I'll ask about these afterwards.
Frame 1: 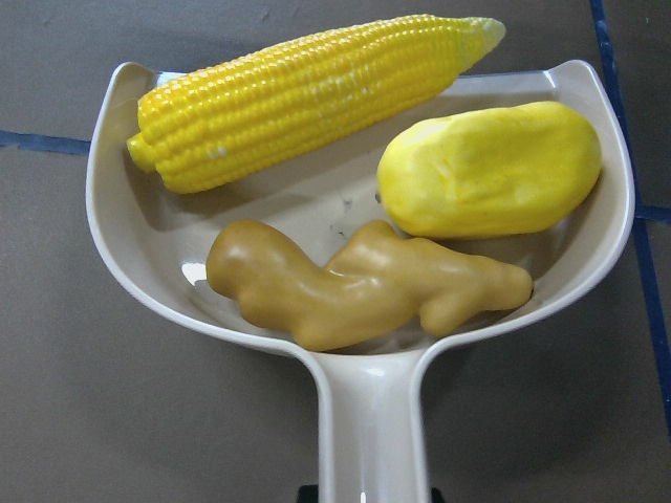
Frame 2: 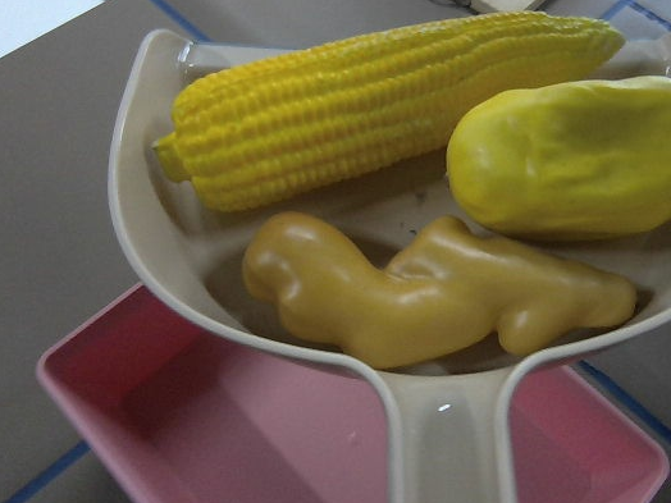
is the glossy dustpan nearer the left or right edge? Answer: right
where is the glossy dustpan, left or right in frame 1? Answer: left
